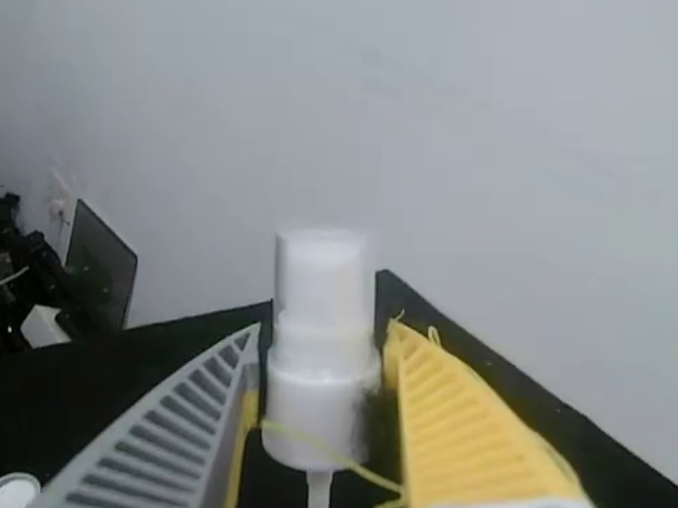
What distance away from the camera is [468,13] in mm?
675

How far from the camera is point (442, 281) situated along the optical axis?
736mm

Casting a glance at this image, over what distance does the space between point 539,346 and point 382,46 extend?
0.40 meters

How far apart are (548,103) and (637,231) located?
151mm

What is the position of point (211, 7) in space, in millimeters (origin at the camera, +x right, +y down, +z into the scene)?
(-206, -400, 1013)

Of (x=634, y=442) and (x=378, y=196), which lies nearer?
(x=634, y=442)

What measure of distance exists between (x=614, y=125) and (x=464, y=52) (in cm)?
19.1

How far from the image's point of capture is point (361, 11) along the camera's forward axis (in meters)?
0.79

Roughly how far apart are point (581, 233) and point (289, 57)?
49.4 centimetres

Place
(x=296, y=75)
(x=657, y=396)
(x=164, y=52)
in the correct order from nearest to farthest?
(x=657, y=396) < (x=296, y=75) < (x=164, y=52)

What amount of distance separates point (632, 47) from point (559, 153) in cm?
11.4

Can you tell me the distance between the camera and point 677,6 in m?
0.52

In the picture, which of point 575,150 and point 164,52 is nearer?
point 575,150

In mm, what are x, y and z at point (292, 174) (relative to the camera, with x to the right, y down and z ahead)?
(-68, -116, 912)

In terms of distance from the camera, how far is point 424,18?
0.72 m

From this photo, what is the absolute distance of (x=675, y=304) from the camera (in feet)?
1.80

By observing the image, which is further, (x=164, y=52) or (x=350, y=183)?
(x=164, y=52)

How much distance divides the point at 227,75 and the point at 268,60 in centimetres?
10.8

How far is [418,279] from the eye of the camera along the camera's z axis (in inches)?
30.01

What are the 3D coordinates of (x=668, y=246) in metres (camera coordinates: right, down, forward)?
(0.286, -0.007, 0.548)

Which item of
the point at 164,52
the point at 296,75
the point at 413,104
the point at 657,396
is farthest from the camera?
the point at 164,52

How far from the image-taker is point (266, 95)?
93.9 cm

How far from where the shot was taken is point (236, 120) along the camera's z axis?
996 mm
